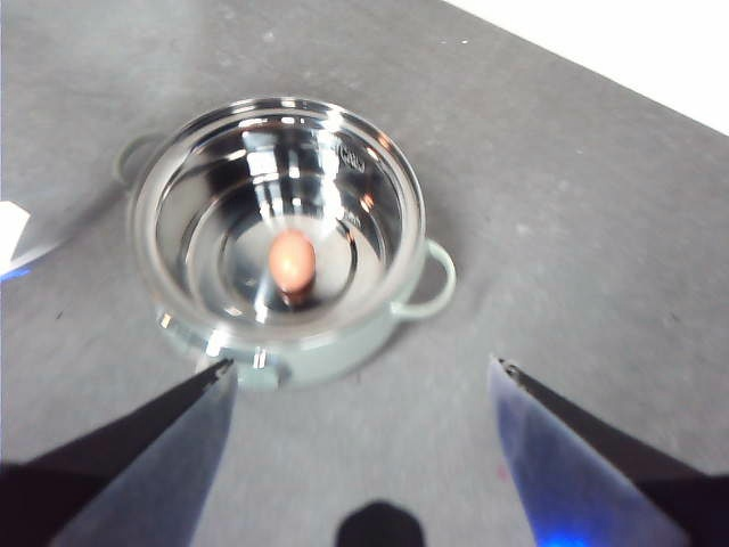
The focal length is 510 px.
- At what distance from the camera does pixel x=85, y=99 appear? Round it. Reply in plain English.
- That's 60 cm.
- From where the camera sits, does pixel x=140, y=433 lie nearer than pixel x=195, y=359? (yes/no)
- yes
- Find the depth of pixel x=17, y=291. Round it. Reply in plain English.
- 51 cm or so.
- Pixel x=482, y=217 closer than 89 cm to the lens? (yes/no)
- yes
